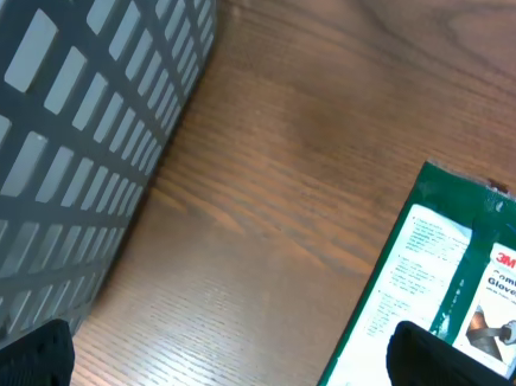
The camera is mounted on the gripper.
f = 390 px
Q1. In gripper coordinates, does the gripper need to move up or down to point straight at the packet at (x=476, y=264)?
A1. Down.

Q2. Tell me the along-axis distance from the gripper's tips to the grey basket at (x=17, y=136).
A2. 5.9cm.

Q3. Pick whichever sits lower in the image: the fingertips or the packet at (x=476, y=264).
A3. The fingertips.

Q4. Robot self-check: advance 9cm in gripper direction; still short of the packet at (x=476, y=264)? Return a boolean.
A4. True

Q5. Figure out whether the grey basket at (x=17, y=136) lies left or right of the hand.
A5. Left.

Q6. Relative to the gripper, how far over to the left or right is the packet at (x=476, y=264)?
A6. Right by 20.2cm.

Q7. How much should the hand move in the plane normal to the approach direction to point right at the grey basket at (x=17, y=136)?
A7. Left by 7.2cm, up by 3.6cm.

